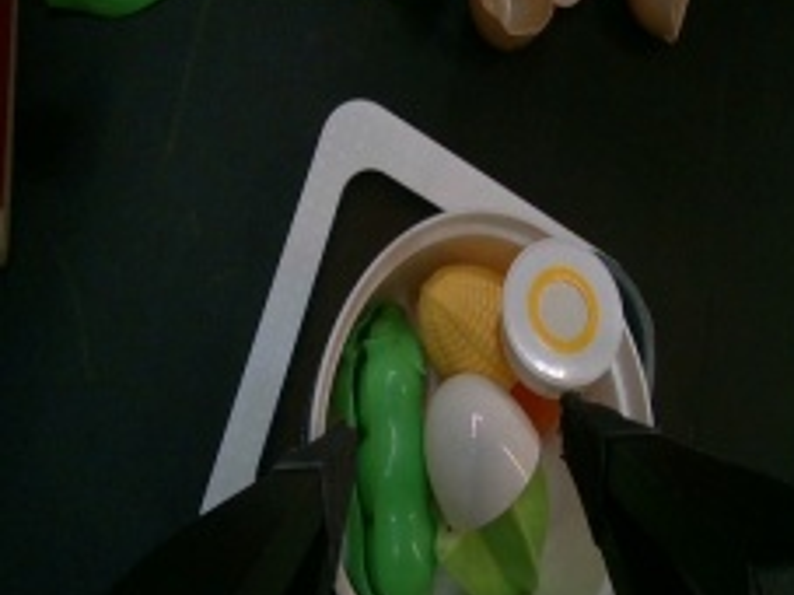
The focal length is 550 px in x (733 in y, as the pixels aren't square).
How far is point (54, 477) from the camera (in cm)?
20.7
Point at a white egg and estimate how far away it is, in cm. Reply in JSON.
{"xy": [484, 449], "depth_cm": 18.3}
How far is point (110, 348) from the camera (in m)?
0.217
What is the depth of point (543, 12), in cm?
27.3
